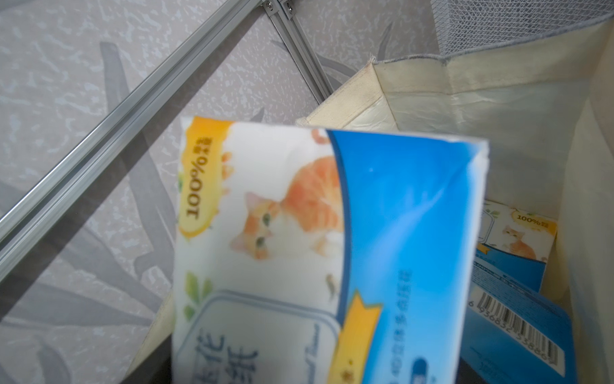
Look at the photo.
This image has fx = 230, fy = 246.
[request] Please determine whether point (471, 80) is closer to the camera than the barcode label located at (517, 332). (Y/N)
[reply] N.
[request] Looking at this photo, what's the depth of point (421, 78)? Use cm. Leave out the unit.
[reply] 18.2
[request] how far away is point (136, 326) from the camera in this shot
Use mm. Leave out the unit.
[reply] 294
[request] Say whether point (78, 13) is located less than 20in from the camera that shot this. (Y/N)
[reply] Y.
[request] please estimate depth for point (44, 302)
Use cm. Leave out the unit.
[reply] 23.4
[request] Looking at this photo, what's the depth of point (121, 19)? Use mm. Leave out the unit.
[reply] 274
